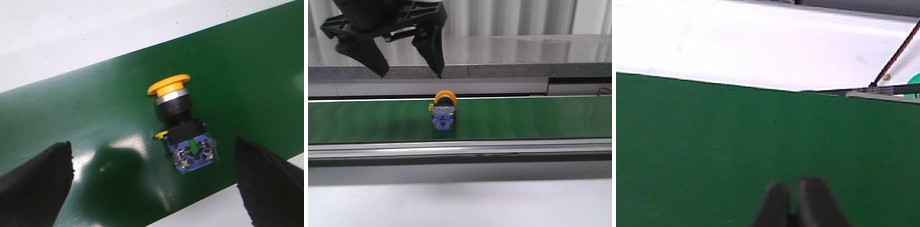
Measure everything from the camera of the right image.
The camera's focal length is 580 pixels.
[request] Using depth, how far is pixel column 629, row 56 from pixel column 819, row 219? I need it in millimeters. Return JSON.
[reply] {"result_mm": 454}
[request] Estimate how far from the lens pixel column 819, row 219 is. I need it in millimeters. Return JSON.
[reply] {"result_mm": 95}
[request] Compare pixel column 818, row 107 with pixel column 679, row 23: which one is closer to the camera? Return JSON.
[reply] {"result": "pixel column 818, row 107"}
[request] how far away is pixel column 789, row 35 from the camera in this shot
I need it in millimeters. Return JSON.
[reply] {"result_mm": 555}
[request] Which of pixel column 868, row 201 and pixel column 629, row 56 is at the front, depth-wise? Return JSON.
[reply] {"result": "pixel column 868, row 201"}
[request] What's the z-distance of pixel column 884, row 13 from the camera? I need it in millimeters. Return JSON.
[reply] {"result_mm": 587}
